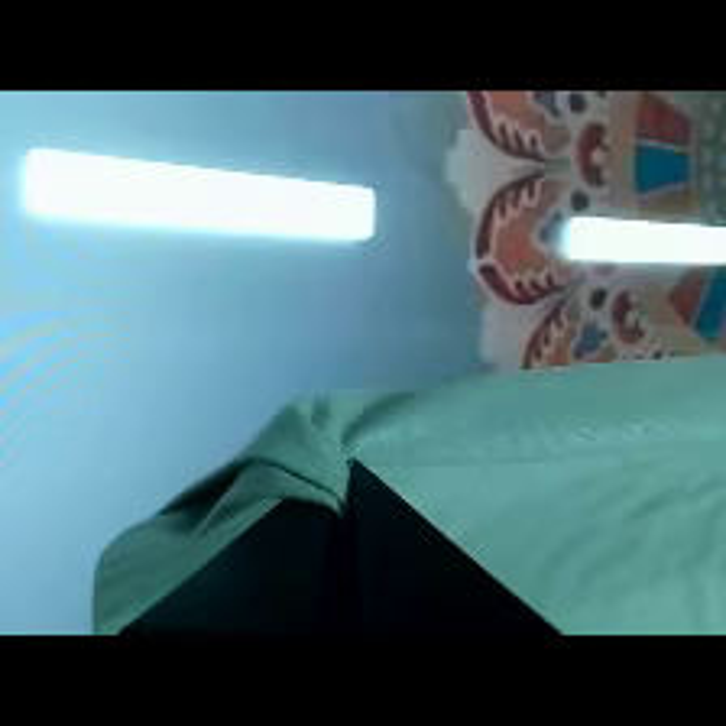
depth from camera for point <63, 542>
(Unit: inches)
9.5in
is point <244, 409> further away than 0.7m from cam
Nope
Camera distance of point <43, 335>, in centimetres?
23.0cm
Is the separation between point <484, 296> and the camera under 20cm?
Nope
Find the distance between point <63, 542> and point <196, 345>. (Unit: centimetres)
7.4cm
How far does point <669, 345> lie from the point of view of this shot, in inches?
15.0in
